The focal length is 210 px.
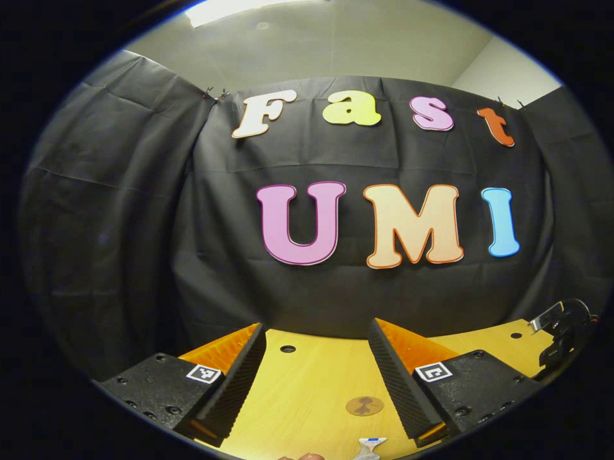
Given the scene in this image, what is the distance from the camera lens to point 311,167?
0.719 metres

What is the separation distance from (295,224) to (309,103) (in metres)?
0.685

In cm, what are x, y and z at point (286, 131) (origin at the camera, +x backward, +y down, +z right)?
(-79.8, -48.6, -9.3)

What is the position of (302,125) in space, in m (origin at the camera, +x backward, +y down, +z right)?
(-0.786, -0.517, -0.024)

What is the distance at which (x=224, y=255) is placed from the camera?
29.03 inches

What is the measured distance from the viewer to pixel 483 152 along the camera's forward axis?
0.550 metres

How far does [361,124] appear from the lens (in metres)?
0.724

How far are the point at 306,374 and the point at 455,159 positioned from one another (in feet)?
3.142

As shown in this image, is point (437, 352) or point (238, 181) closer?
point (437, 352)

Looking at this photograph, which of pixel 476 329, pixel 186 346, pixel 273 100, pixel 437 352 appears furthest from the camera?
pixel 273 100

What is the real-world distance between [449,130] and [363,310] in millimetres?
895

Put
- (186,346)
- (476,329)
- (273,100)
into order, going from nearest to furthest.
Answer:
(476,329) → (186,346) → (273,100)

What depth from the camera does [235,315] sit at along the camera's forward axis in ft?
2.321

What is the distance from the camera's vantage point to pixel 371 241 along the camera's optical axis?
24.66 inches

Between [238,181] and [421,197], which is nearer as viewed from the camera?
[421,197]

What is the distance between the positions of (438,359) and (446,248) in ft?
2.023

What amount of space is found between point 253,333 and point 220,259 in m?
0.687

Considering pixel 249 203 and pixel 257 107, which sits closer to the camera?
pixel 249 203

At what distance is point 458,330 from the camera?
1.626 ft

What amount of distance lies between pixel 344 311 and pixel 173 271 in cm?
70.2

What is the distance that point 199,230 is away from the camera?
76.1 cm

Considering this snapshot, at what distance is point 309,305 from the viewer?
66.1cm

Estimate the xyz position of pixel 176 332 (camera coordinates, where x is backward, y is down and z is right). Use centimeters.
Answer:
(-68.1, 52.3, -60.7)
